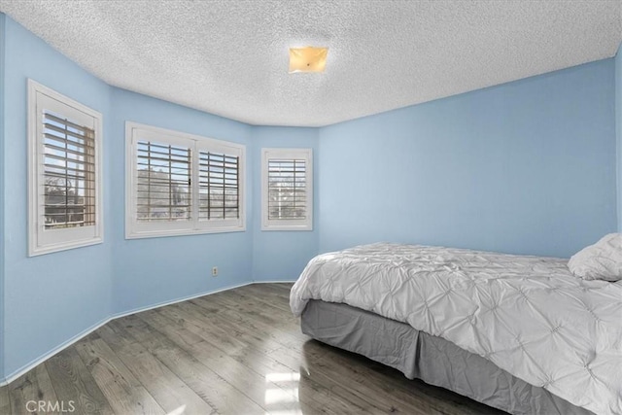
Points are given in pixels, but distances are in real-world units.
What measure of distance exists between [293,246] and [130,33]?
314 centimetres

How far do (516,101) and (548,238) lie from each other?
4.40ft

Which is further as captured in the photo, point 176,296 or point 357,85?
point 176,296

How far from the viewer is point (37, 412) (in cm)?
158

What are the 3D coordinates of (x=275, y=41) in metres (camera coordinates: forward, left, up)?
(2.07, 0.26, 1.24)

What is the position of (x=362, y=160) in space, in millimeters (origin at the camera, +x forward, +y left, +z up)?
(3893, -727, 652)

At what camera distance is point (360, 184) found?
3.93m

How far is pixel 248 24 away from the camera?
6.17 ft

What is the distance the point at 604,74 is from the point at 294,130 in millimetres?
3371

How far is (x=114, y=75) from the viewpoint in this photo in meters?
2.67

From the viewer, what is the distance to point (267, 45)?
2.12m

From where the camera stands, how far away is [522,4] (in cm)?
170

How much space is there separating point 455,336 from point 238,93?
295cm

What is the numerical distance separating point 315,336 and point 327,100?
8.22ft

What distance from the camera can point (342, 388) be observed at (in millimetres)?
1808

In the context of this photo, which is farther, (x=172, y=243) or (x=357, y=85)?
(x=172, y=243)

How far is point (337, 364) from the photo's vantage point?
2088 mm

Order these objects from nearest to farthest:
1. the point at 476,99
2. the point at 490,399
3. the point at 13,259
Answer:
the point at 490,399 → the point at 13,259 → the point at 476,99

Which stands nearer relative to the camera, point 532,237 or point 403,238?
point 532,237

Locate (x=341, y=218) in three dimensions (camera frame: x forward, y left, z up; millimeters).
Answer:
(4125, -453, -158)

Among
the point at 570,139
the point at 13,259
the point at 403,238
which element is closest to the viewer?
the point at 13,259

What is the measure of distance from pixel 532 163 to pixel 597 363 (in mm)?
1949

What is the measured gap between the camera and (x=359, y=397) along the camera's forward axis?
172 cm
